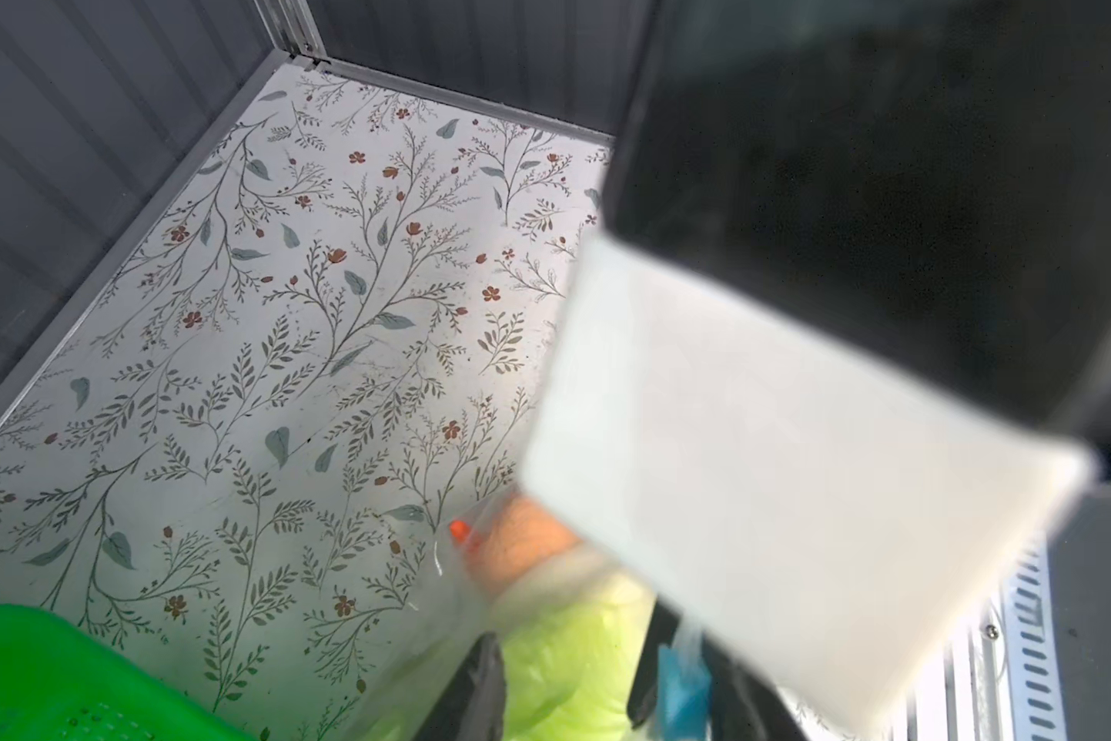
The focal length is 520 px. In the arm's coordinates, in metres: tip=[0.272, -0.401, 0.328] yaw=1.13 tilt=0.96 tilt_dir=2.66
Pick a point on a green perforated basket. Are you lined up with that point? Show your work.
Green perforated basket: pixel (15, 723)
Where the gripper would land if lowered vertically: (572, 662)
Error right in the picture ≈ -0.338 m
Error up in the picture ≈ -0.029 m
Picture right, in the arm's axes = (cos(yaw), sin(yaw)) = (cos(1.13), sin(1.13)) = (0.427, 0.904)
Picture up, in the arm's axes = (-sin(yaw), cos(yaw)) = (-0.904, 0.427)
Move = error right × picture right + error up × picture up = -0.338 × (0.427, 0.904) + (-0.029) × (-0.904, 0.427) = (-0.118, -0.318) m
Goal = tip + move = (0.272, -0.401) + (-0.118, -0.318) = (0.154, -0.719) m
Length of the move = √((-0.118)² + (-0.318)²) = 0.339 m
Lined up (within 0.02 m)? 0.339 ≥ 0.02, so no
